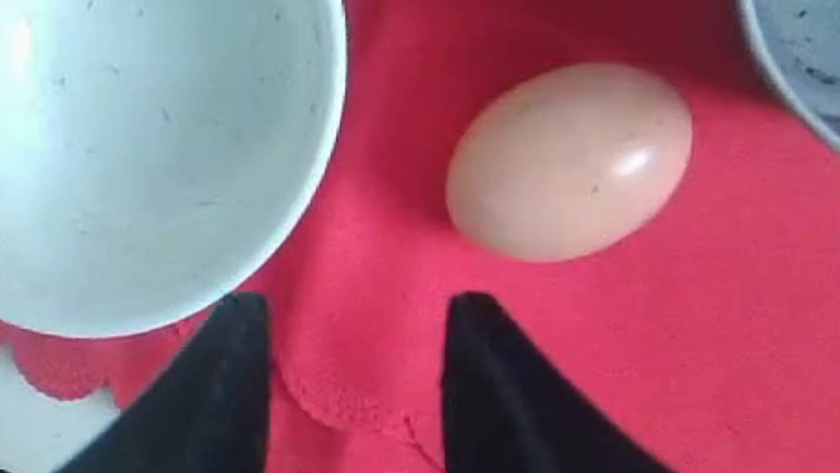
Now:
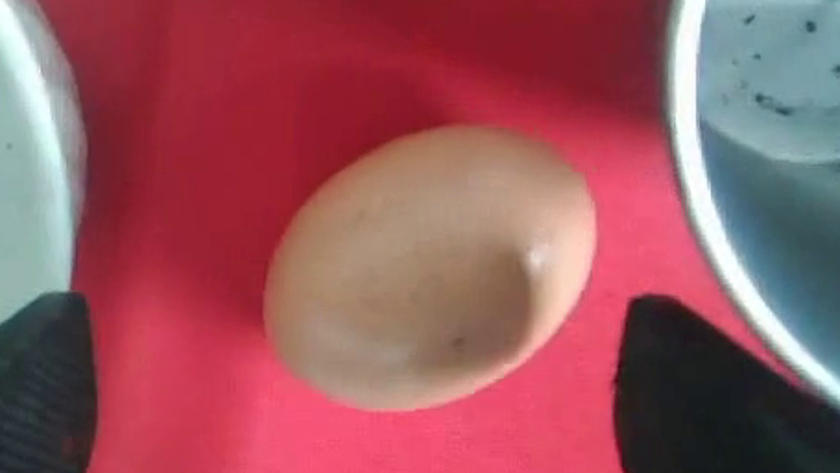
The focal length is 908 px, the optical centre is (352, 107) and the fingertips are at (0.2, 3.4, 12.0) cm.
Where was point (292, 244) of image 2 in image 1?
[468, 140]
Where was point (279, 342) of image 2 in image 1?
[455, 211]
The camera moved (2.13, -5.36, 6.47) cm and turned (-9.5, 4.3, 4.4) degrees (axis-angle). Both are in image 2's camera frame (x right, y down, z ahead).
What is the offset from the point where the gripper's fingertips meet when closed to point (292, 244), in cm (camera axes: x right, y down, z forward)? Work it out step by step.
In image 1: (468, 140)
Lens distortion: small
Without the rotation = (468, 140) rotated by (9.5, -4.3, -4.4) degrees = (396, -17)
Shift in y = -17 - 244 = -261 px
Pixels from centre = -17 - 107 = -124 px
Depth = (focal length × move down - pixels from centre × move ahead) / shift = (908 × (-5.36) - (-124) × 6.47) / (-261) = (-4866.88 - (-802.28)) / (-261) = -4064.6 / (-261) = 15.6 cm
Right of the camera = (x - centre x) × depth / focal length = (292 - 352) × 15.6 / 908 = -1.0 cm
Down from the camera = (y - centre y) × depth / focal length = (244 - 107) × 15.6 / 908 = 2.4 cm
Offset = (right, down, depth) - fingertips = (-1.0, 2.4, 15.6) - (0.2, 3.4, 12.0) = (-1.2, -1.0, 3.6) cm
Would the fingertips close on that exact spot? no
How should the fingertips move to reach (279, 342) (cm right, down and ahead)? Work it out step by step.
In image 1: (455, 211)
Lens distortion: small
Without the rotation = (455, 211) rotated by (9.5, -4.3, -4.4) degrees = (388, 54)
Shift in y = 54 - 342 = -288 px
Pixels from centre = 54 - 107 = -53 px
Depth = (focal length × move down - pixels from centre × move ahead) / shift = (908 × (-5.36) - (-53) × 6.47) / (-288) = (-4866.88 - (-342.91)) / (-288) = -4523.97 / (-288) = 15.7 cm
Right of the camera = (x - centre x) × depth / focal length = (279 - 352) × 15.7 / 908 = -1.3 cm
Down from the camera = (y - centre y) × depth / focal length = (342 - 107) × 15.7 / 908 = 4.1 cm
Offset = (right, down, depth) - fingertips = (-1.3, 4.1, 15.7) - (0.2, 3.4, 12.0) = (-1.5, 0.7, 3.7) cm
Would the fingertips close on that exact spot? no
